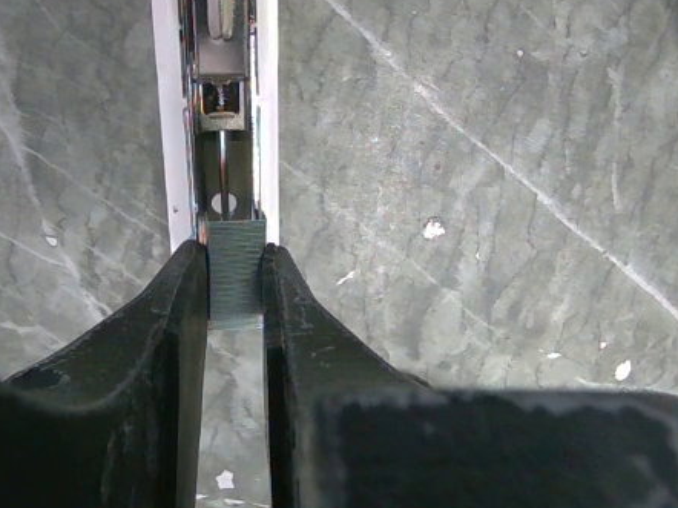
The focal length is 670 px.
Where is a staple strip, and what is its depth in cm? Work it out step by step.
Position in the image: (236, 281)
Endpoints: (236, 221), (236, 329)
Size in pixels = 329 - 221 = 108 px
True size: about 2.5 cm
Distance from the camera = focal length * true size / size in pixels = 670 * 2.5 / 108 = 15.5 cm
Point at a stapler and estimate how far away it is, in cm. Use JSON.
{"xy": [223, 37], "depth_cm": 12.5}
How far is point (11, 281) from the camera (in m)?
0.188
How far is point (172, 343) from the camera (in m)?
0.089
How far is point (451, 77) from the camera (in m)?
0.180
